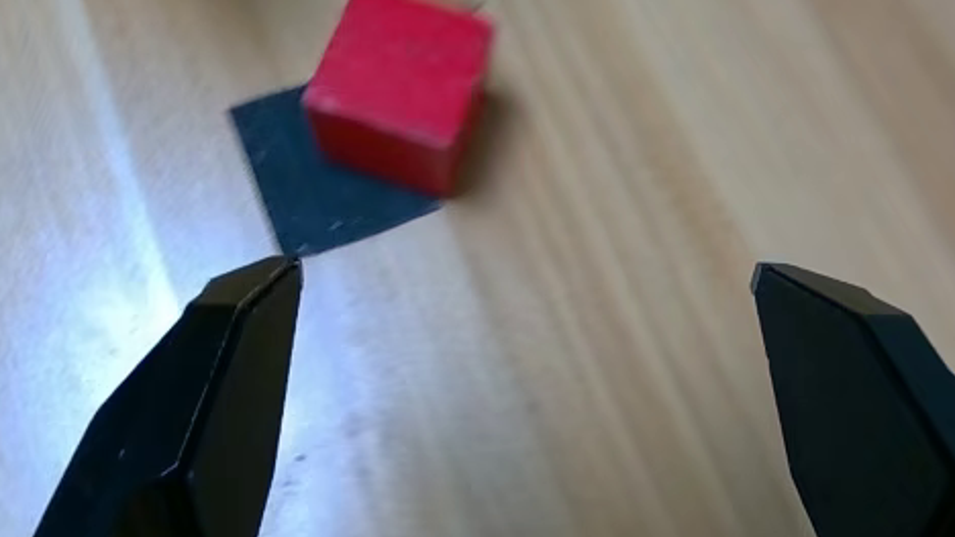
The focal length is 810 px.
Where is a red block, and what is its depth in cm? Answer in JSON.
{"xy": [396, 90], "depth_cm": 20.6}
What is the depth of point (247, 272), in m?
0.116
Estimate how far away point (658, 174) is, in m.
0.239
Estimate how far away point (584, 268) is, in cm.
23.1
